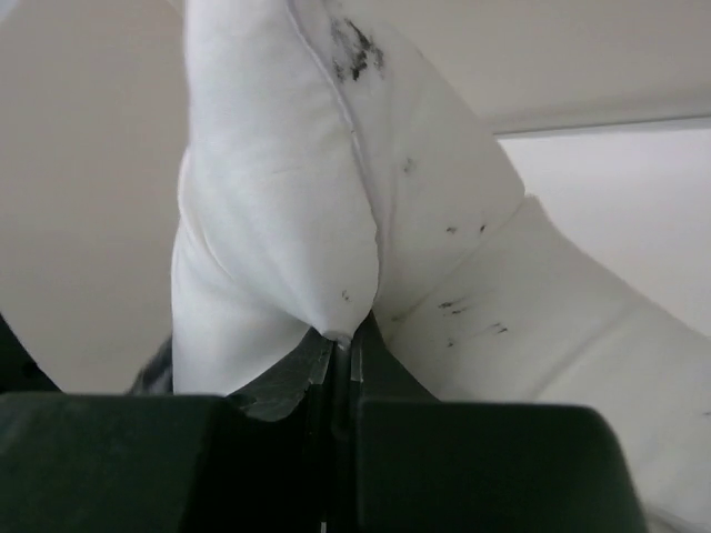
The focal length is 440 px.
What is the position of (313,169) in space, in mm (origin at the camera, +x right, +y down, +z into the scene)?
(-14, -28, 127)

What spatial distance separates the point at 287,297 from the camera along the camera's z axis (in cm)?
12.8

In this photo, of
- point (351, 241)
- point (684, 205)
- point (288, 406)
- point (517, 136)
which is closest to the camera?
point (288, 406)

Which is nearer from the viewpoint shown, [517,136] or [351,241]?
[351,241]

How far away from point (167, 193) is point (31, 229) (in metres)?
0.216

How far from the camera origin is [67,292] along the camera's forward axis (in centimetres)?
72.4

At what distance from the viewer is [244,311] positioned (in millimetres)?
146

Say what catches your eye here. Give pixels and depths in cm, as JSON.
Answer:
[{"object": "pillow", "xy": [278, 200], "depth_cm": 12.5}]

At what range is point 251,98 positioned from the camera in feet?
0.420

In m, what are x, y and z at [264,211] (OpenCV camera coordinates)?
(-0.028, -0.015, 0.126)

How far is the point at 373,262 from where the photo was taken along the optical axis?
129mm

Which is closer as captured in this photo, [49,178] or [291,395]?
[291,395]

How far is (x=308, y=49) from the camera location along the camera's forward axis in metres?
0.127

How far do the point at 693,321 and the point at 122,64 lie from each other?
2.860ft

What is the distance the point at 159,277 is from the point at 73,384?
0.230 metres

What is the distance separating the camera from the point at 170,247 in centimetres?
82.7

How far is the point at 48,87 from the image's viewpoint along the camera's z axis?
665 mm

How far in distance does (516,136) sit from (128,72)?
2.111 ft
